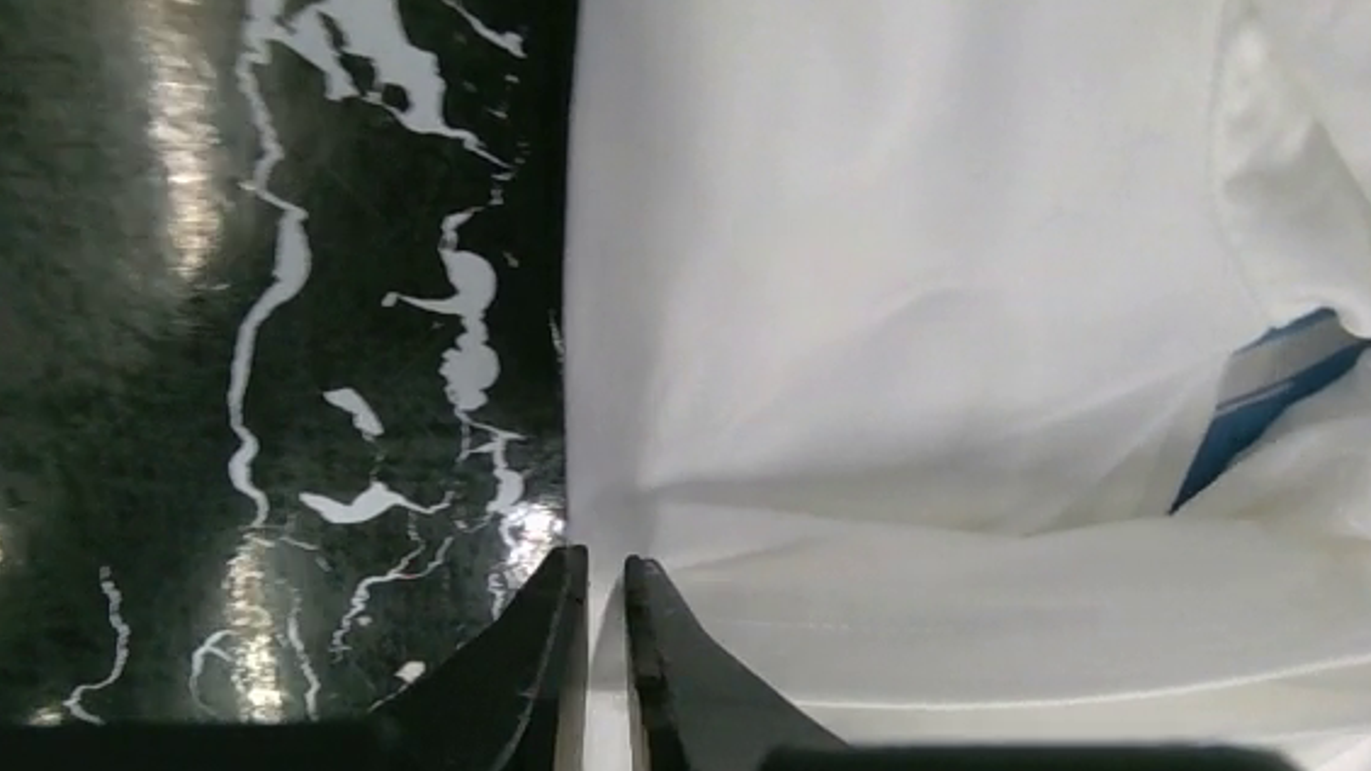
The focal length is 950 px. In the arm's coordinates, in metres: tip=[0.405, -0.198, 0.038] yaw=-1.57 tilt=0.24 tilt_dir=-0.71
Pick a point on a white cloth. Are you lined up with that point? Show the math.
White cloth: pixel (958, 149)
Where the gripper would land: (589, 487)
Gap right in the picture ≈ 0.056 m
Gap up in the picture ≈ 0.057 m
Picture right, in the arm's axes = (cos(yaw), sin(yaw)) = (cos(-1.57), sin(-1.57)) = (0.001, -1.000)
Picture up, in the arm's axes = (-sin(yaw), cos(yaw)) = (1.000, 0.001)
Move = gap right · picture right + gap up · picture up = 0.056 · (0.001, -1.000) + 0.057 · (1.000, 0.001) = (0.057, -0.056) m
Goal = tip + move = (0.405, -0.198) + (0.057, -0.056) = (0.462, -0.254) m
Length of the move = √(0.057² + (-0.056)²) = 0.080 m
Lined up (within 0.02 m)? 0.080 ≥ 0.02, so no
